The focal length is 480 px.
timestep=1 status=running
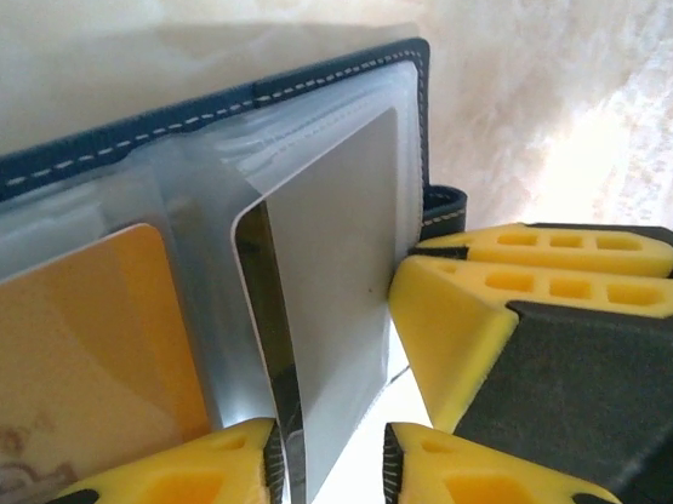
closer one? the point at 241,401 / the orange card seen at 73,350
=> The orange card seen at 73,350.
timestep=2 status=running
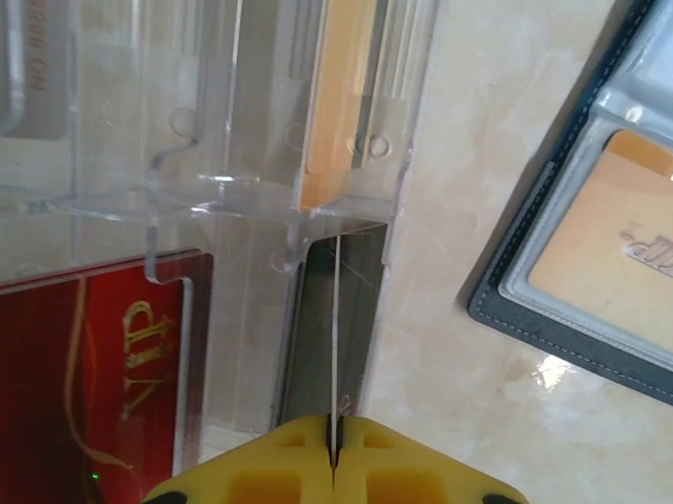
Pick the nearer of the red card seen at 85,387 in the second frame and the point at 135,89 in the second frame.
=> The red card seen at 85,387 in the second frame.
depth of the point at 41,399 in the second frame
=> 0.09 metres.
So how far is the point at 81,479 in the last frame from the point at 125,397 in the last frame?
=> 0.02 metres.
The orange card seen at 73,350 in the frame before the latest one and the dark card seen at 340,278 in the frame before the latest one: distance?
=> 0.06 metres.
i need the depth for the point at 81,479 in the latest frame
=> 0.10 metres.
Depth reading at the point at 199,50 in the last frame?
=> 0.15 metres.
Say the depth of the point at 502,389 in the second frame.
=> 0.18 metres.
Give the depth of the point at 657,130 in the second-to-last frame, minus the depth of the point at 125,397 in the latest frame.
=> 0.22 metres.
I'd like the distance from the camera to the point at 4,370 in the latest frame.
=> 0.08 metres.
